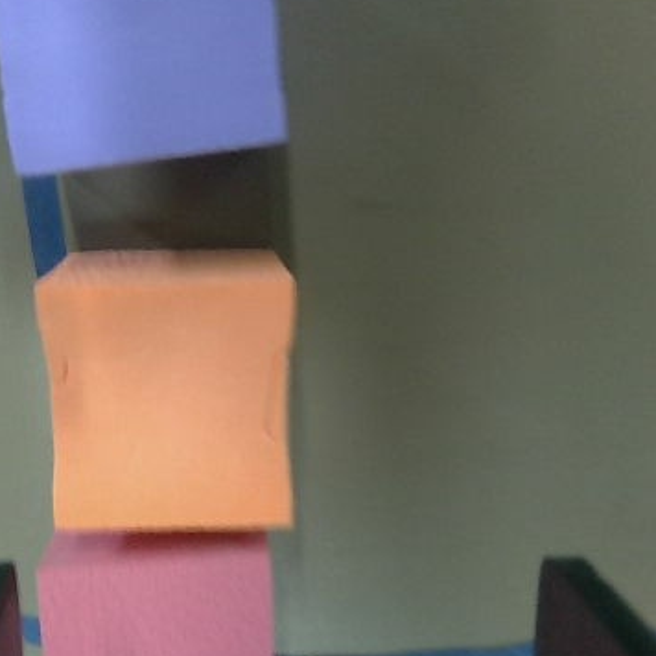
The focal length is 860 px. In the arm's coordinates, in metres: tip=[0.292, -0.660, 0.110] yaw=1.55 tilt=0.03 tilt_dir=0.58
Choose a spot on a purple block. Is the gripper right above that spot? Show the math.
Purple block: at (137, 37)
Going straight down, the gripper lands at: (264, 479)
Offset right in the image ~ -0.026 m
Offset up in the image ~ 0.101 m
Image right, in the arm's axes = (cos(yaw), sin(yaw)) = (cos(1.55), sin(1.55)) = (0.021, 1.000)
Image up, in the arm's axes = (-sin(yaw), cos(yaw)) = (-1.000, 0.021)
Move = offset right * image right + offset up * image up = -0.026 * (0.021, 1.000) + 0.101 * (-1.000, 0.021) = (-0.102, -0.024) m
Goal = tip + move = (0.292, -0.660) + (-0.102, -0.024) = (0.190, -0.684) m
Length of the move = sqrt((-0.102)**2 + (-0.024)**2) = 0.105 m
Lined up (within 0.02 m)? 0.105 >= 0.02, so no
